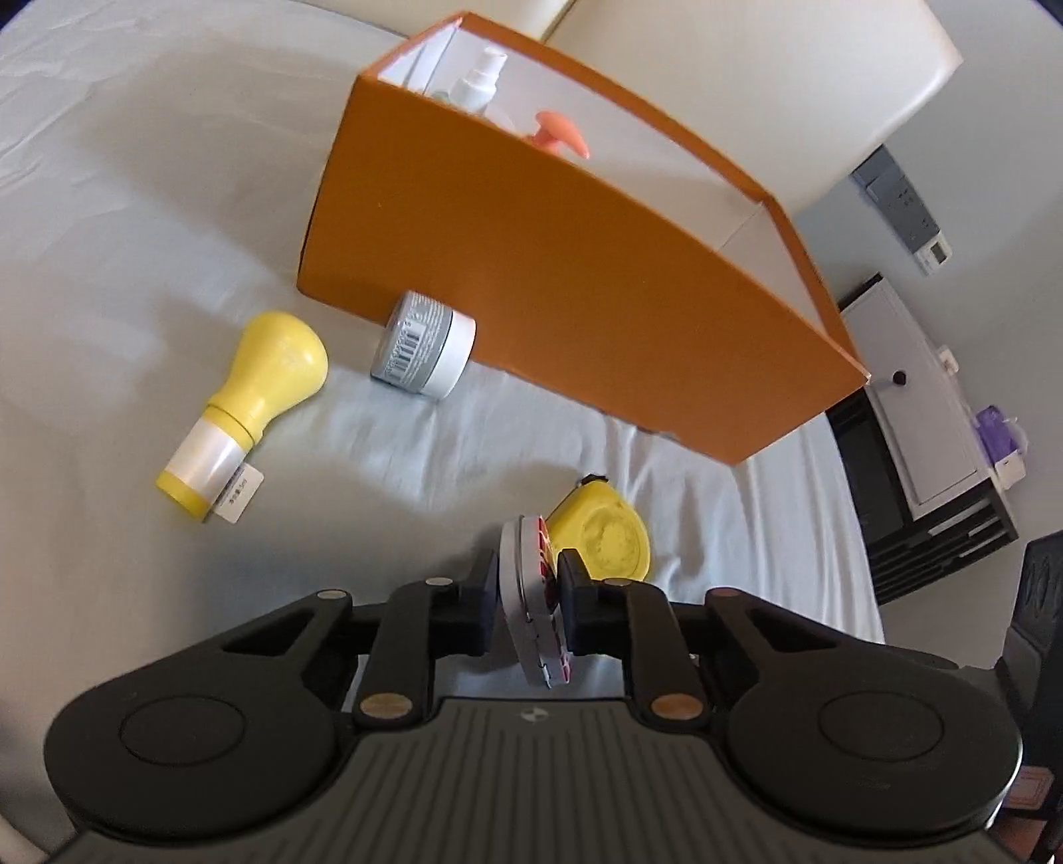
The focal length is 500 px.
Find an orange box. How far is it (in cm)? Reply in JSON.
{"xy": [565, 293], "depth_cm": 21.2}
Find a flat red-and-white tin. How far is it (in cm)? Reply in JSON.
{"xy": [535, 599], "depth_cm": 12.3}
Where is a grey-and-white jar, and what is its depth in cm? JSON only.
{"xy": [426, 346], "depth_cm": 19.9}
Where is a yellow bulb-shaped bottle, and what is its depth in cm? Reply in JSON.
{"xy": [250, 406], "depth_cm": 15.7}
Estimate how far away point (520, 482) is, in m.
0.228
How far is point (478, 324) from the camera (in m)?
0.230
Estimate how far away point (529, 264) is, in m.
0.199
